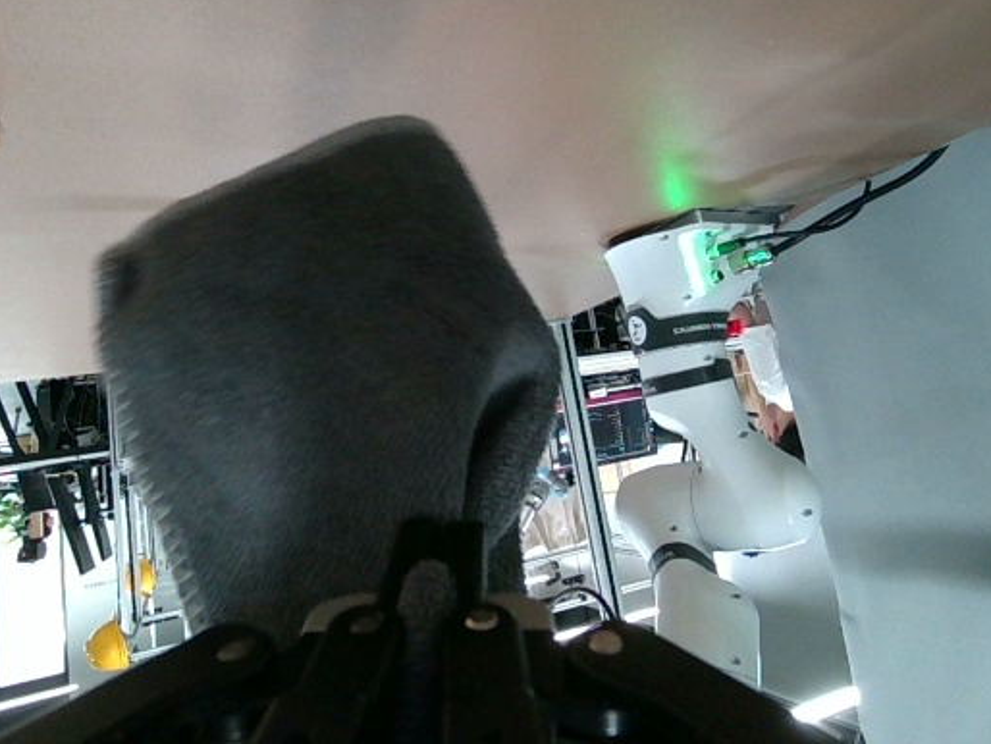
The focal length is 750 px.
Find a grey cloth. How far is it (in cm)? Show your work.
Pixel: (330, 353)
Edges: (135, 468), (540, 319)
Apparent size = √((540 − 135)² + (468 − 319)²) = 432 px
Physical size ≈ 10.0 cm
Distance = focal length × physical size ÷ apparent size = 750 × 10.0 ÷ 432 = 17.4 cm
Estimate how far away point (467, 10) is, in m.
0.401
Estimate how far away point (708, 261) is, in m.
0.882
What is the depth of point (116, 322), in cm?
17.6
